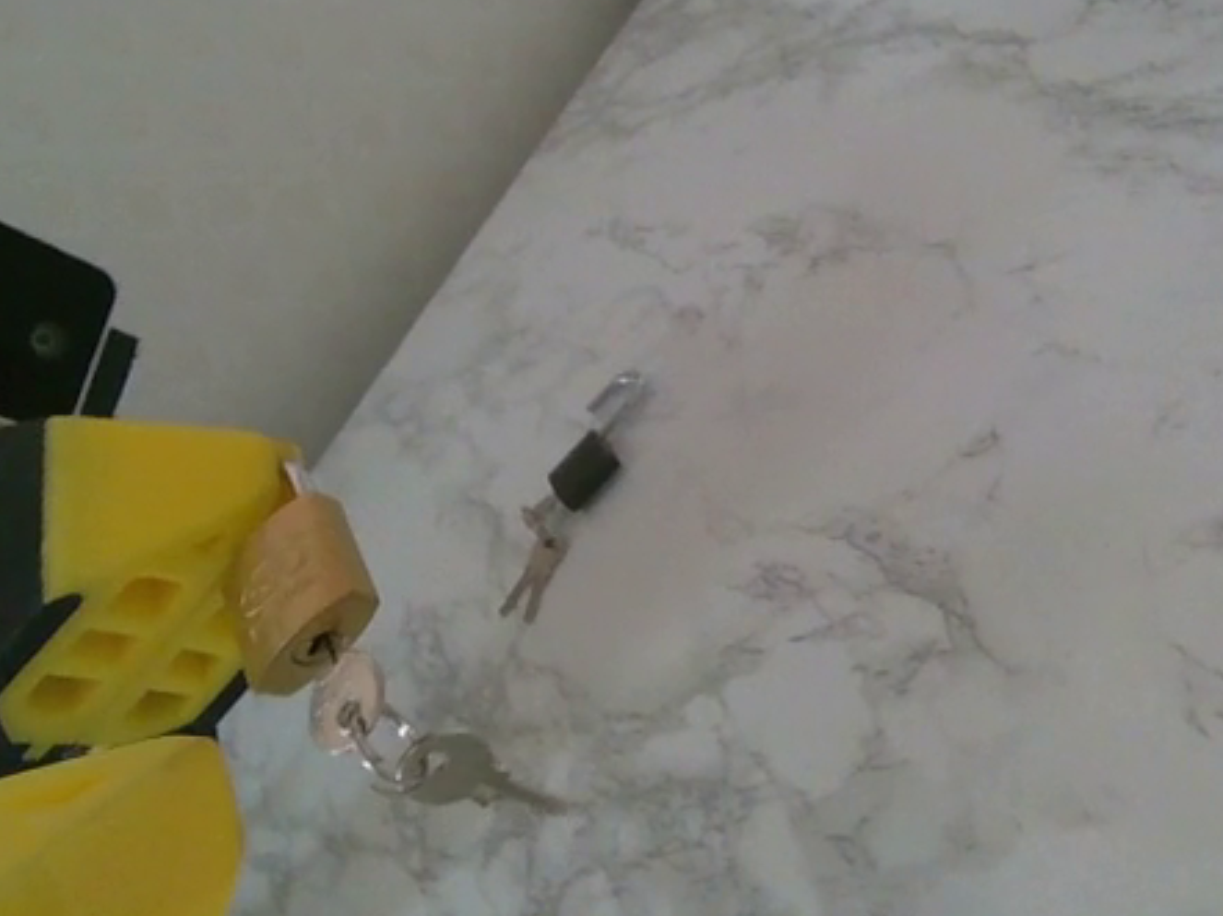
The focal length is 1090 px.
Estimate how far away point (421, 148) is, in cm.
77.3
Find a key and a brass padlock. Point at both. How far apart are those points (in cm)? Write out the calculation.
Key: at (350, 693), depth ≈ 16.7 cm
Brass padlock: at (305, 588), depth ≈ 17.2 cm
Difference in the image plane ≈ 1.8 cm
Depth difference = 17.2 − 16.7 = 0.5 cm
Straight-line distance = √(difference in the image plane² + depth difference²) = √(1.8² + 0.5²) = 1.9 cm
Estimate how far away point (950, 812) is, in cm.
27.4
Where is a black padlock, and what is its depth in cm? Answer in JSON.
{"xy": [582, 474], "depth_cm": 44.9}
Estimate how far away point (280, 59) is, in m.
0.70
